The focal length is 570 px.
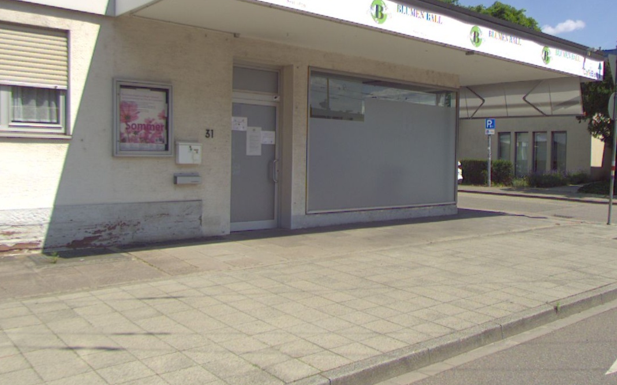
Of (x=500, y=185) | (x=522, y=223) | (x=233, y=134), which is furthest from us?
(x=500, y=185)

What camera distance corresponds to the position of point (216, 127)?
881 cm

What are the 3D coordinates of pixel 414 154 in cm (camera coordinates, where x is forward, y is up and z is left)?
(1173, 75, -220)

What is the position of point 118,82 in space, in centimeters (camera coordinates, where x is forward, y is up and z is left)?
(772, 143, 255)

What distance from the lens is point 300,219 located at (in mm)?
9898

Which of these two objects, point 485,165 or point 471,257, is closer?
point 471,257

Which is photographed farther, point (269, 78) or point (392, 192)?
point (392, 192)

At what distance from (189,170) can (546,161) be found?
78.4 feet

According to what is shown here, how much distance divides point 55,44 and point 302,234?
4325mm

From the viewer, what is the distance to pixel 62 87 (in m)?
7.42

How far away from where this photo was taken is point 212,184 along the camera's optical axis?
881cm

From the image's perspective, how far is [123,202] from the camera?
7930 millimetres

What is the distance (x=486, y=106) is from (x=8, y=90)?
1127 centimetres

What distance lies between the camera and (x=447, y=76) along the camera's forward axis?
12.3m

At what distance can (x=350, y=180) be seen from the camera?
10606mm

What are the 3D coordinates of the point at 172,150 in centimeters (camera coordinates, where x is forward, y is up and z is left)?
(833, 59, 195)

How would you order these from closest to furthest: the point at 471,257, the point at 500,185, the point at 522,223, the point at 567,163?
1. the point at 471,257
2. the point at 522,223
3. the point at 500,185
4. the point at 567,163

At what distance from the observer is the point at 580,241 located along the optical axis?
30.6ft

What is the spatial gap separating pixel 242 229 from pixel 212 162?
1.23 metres

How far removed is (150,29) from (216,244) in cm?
304

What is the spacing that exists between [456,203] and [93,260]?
1081 cm

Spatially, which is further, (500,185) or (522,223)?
(500,185)

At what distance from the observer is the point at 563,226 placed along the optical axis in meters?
11.1
